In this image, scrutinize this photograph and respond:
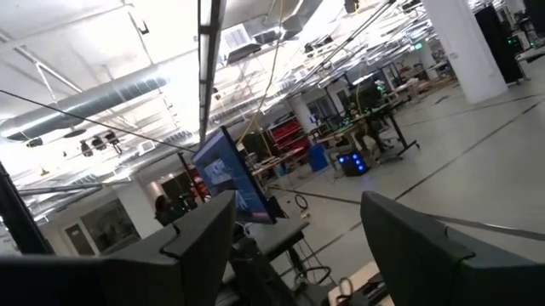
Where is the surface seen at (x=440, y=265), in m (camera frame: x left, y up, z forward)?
(-0.038, -0.025, 0.062)

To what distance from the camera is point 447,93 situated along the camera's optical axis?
6289mm

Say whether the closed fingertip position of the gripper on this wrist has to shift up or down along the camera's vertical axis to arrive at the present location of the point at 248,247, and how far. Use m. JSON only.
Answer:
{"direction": "down", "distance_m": 0.194}

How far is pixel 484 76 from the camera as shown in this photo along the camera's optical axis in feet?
15.524

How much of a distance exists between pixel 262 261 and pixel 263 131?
5136mm

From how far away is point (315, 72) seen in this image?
18.416 ft

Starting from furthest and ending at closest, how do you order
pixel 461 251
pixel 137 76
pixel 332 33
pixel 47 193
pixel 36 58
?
pixel 332 33
pixel 47 193
pixel 137 76
pixel 36 58
pixel 461 251

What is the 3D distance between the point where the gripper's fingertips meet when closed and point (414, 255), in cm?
4.6

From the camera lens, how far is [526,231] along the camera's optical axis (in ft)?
6.606

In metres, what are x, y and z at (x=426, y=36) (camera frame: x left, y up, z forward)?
(-3.298, 2.536, 5.894)

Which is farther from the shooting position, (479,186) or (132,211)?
(132,211)

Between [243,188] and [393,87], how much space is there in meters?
5.682

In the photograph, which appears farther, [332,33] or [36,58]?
[332,33]

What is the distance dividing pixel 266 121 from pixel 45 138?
357.9 cm

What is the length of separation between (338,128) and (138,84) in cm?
390.5

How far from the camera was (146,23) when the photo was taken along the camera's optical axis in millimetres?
2991

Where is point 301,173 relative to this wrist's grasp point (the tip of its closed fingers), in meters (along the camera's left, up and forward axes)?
(-0.601, -0.393, 5.876)

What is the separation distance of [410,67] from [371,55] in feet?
3.102

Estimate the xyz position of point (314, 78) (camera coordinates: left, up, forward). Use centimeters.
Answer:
(-85.5, 155.5, 563.8)

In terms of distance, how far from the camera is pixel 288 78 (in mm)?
5501

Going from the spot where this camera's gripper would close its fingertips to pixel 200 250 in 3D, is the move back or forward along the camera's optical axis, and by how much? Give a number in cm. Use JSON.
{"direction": "back", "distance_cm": 4.0}

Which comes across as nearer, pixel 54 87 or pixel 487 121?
pixel 54 87

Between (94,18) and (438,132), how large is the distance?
5.595m

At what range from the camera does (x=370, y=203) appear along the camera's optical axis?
97 millimetres

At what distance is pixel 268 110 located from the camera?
5.685 m

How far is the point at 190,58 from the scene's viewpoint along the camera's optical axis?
3.567 m

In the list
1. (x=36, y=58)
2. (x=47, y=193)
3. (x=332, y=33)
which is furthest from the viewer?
(x=332, y=33)
